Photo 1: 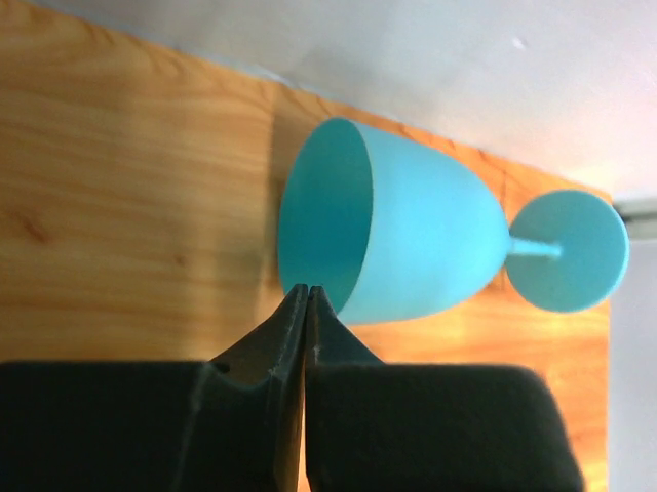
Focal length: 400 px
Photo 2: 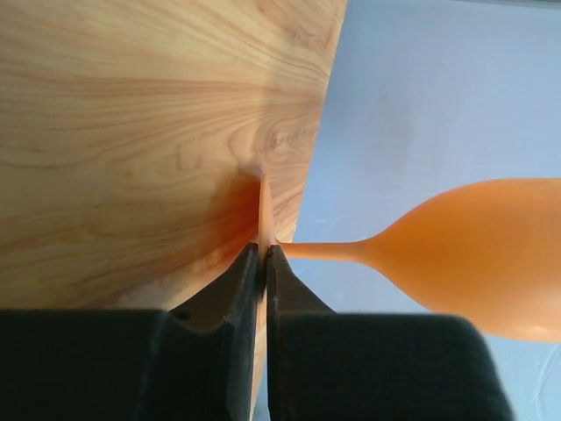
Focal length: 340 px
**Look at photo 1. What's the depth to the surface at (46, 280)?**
Depth: 0.15 m.

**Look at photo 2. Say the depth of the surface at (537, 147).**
The surface at (537, 147) sits about 0.26 m away.

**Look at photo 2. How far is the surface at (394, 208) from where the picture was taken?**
The camera is 0.31 m from the surface at (394, 208).

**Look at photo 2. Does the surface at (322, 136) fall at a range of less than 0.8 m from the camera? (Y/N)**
Y.

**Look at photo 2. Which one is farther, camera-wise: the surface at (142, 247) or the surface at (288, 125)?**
Looks like the surface at (288, 125).

